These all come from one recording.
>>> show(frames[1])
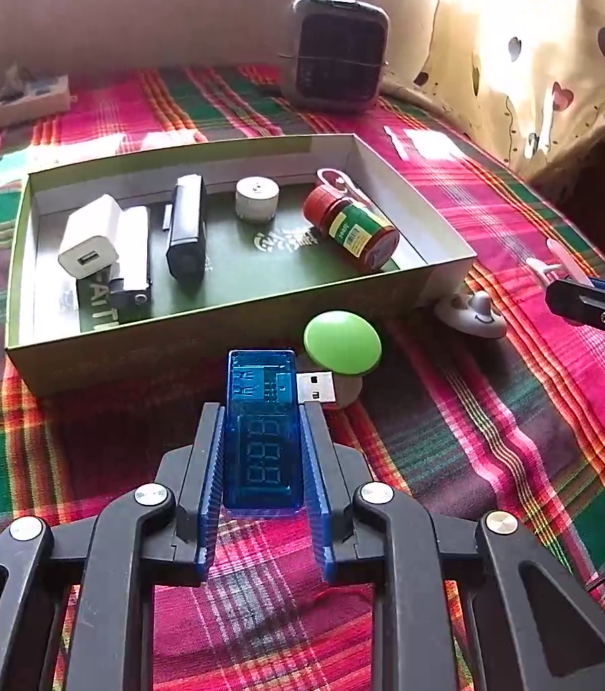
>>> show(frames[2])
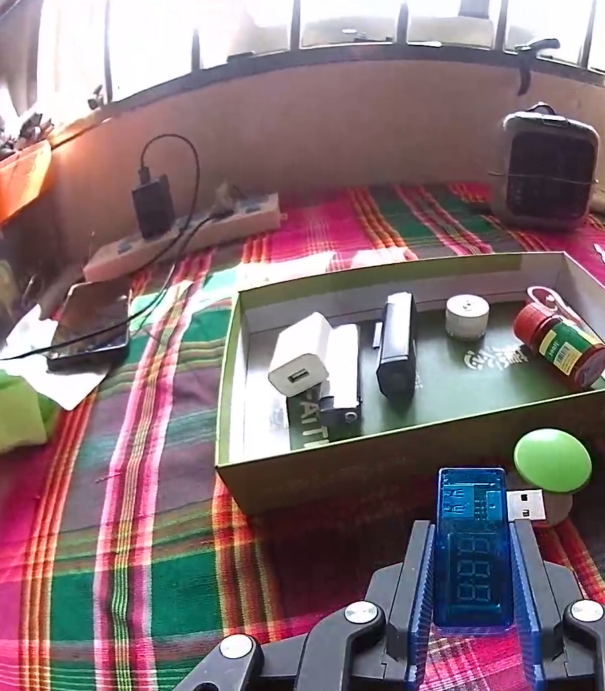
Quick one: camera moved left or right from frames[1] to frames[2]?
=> Left
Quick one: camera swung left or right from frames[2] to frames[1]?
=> Right
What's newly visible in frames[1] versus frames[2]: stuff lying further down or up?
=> Down
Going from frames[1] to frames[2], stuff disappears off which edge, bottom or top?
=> Bottom
